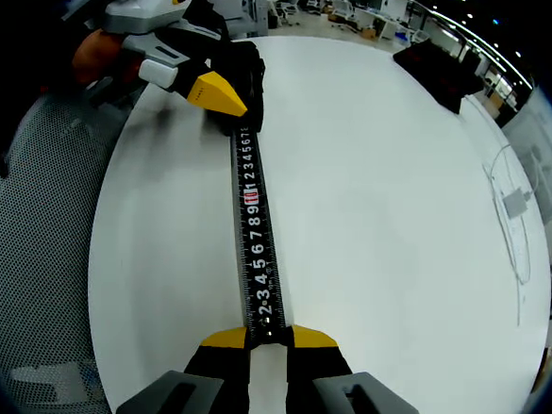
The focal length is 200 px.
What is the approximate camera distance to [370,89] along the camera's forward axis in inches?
9.75

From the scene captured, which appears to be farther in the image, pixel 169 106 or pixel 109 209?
pixel 169 106

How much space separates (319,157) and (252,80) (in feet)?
0.31

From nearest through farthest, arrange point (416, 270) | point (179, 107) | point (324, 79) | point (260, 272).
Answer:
point (260, 272) < point (416, 270) < point (179, 107) < point (324, 79)

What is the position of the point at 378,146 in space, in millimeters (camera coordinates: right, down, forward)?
(113, -69, 193)

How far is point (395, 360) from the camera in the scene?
10.5cm

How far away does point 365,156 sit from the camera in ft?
0.61

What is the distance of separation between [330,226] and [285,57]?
314 mm

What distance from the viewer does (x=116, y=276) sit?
129mm

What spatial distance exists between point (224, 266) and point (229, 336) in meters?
0.06

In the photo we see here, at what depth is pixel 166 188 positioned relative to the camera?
0.17m

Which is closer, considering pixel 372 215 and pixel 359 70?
pixel 372 215

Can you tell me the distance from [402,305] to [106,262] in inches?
10.55

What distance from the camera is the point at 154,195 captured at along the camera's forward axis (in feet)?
0.53

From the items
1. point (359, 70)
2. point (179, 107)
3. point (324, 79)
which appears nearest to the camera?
point (179, 107)

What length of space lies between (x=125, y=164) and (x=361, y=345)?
296 mm

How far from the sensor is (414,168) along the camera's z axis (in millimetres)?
184

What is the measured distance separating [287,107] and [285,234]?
150 mm

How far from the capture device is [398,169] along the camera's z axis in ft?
0.59

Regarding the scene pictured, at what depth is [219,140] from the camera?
0.624 ft

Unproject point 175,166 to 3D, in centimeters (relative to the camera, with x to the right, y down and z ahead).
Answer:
(-9.9, -4.2, 17.7)

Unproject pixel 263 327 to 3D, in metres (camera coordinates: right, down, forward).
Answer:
(-0.007, 0.068, 0.098)
